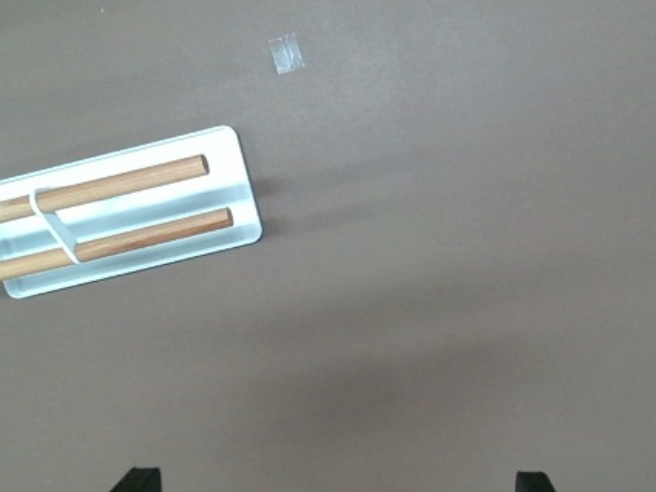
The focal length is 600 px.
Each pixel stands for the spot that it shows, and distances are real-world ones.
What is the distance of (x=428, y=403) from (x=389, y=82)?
298mm

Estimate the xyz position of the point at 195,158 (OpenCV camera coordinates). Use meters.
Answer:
(-0.089, -0.059, 0.414)

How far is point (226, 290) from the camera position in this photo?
560 millimetres

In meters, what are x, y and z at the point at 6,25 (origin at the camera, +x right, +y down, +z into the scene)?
(-0.276, -0.191, 0.541)

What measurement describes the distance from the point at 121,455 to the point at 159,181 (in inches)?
12.21

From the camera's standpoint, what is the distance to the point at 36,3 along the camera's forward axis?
537 mm

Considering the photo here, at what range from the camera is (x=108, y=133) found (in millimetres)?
548

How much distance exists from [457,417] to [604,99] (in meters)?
0.322

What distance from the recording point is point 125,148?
1.800 feet

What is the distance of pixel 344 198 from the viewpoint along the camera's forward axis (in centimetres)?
54.1

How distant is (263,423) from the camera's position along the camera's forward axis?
0.575 m

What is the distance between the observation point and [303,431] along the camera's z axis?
57.3 centimetres

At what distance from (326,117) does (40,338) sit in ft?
1.102

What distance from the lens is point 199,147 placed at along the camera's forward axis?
0.539 metres

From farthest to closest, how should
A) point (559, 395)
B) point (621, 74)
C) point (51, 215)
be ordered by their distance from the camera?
point (559, 395)
point (621, 74)
point (51, 215)

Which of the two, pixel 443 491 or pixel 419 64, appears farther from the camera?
pixel 443 491

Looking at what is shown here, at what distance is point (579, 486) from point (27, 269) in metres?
0.531

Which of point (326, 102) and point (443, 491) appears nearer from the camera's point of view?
point (326, 102)

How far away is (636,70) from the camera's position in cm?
50.7

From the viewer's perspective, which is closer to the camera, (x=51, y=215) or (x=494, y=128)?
(x=51, y=215)

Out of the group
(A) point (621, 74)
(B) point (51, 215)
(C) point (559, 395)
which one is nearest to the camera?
(B) point (51, 215)

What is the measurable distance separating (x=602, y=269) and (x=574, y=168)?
0.318 feet

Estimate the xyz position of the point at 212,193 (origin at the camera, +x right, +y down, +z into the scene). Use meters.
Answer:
(-0.102, -0.047, 0.543)
